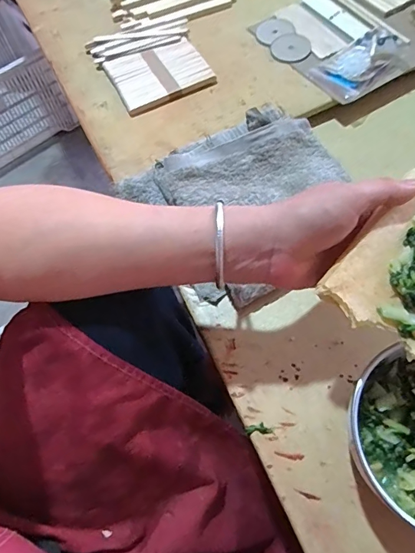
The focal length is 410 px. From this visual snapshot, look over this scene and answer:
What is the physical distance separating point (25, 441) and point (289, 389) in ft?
0.770

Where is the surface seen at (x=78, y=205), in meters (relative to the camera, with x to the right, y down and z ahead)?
(-0.092, -0.051, 0.294)

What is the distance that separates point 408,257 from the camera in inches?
11.90

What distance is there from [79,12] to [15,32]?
1.103 m

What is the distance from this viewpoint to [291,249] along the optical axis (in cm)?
29.8

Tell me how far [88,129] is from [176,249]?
29.9cm

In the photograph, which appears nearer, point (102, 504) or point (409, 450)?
point (409, 450)

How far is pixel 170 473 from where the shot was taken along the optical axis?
374 millimetres

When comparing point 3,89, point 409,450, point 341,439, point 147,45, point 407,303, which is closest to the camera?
point 407,303

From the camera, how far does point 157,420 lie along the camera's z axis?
358 millimetres

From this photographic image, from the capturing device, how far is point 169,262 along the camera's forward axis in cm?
30.1

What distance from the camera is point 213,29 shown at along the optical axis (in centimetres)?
59.9

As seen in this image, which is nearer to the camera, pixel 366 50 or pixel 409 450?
pixel 409 450

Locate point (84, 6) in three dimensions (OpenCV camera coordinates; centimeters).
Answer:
(-19.3, -42.3, 64.7)

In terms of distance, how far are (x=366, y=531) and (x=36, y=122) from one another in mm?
1598

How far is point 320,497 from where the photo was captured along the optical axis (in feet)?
1.108

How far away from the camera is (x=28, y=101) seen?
142.9 cm

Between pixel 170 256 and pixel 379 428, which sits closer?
pixel 170 256

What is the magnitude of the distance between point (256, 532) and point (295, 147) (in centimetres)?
41.4

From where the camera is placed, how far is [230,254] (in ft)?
0.984

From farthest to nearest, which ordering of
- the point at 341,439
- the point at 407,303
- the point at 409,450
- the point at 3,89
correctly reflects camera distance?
the point at 3,89
the point at 341,439
the point at 409,450
the point at 407,303

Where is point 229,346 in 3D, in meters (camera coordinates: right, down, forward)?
(0.021, 0.068, 0.402)

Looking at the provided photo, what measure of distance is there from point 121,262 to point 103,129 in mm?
291
